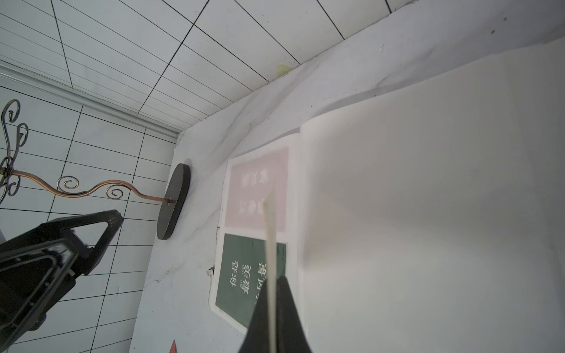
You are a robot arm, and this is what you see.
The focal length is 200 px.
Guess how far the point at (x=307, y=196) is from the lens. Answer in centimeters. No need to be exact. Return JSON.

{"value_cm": 22}

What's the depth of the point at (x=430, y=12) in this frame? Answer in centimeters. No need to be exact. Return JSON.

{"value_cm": 18}

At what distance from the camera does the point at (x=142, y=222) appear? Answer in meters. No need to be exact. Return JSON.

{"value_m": 0.69}

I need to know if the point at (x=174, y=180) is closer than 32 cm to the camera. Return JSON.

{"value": false}

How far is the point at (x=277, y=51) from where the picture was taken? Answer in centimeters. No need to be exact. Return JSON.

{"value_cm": 31}

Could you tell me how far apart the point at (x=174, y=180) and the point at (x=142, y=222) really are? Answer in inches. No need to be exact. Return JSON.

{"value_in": 10}

